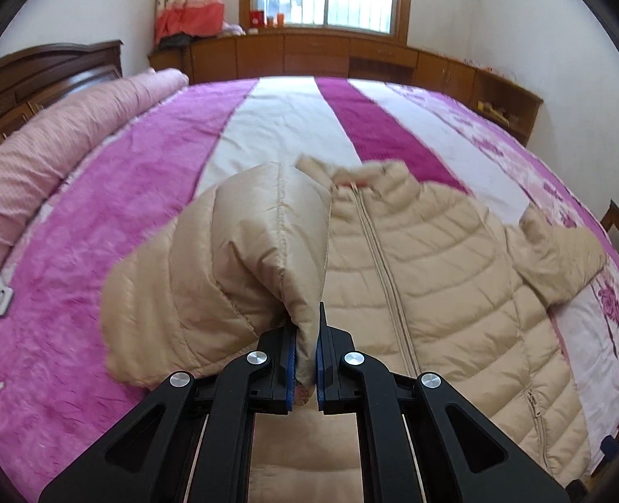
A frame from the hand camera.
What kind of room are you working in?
A bedroom
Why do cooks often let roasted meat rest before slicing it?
Resting helps the meat hold on to its juices when it is cut.
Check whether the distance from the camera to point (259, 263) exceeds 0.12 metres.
no
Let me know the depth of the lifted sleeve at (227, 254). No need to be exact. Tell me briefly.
Depth: 0.10 metres.
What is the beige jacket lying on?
The beige jacket is lying on a bed with a striped purple and white cover.
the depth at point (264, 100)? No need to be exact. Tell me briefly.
Roughly 0.72 metres.
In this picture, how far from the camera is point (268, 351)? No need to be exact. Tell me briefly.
0.08 metres, roughly.
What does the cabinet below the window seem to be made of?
Brown wood
